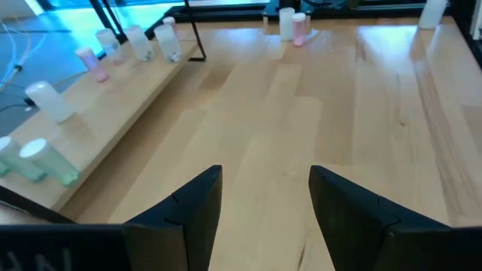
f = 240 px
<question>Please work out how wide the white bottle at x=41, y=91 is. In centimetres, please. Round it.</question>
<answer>4</answer>
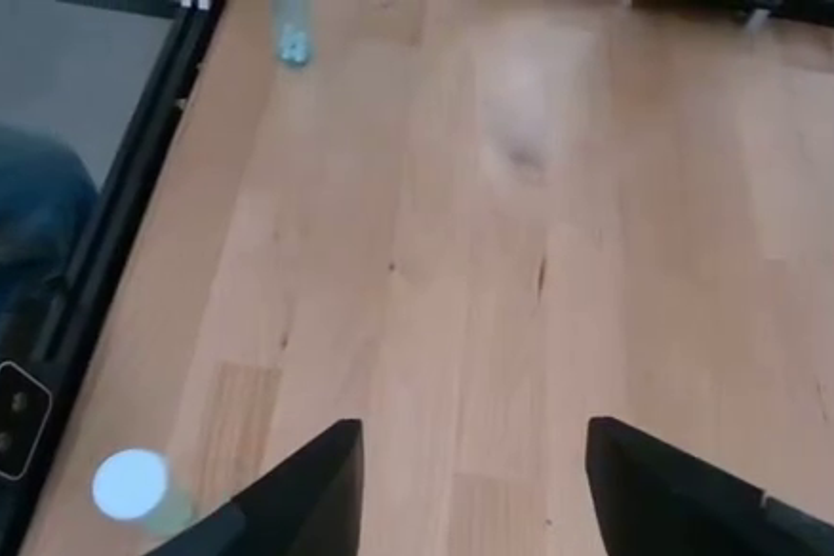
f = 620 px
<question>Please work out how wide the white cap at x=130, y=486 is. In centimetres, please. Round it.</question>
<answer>3</answer>
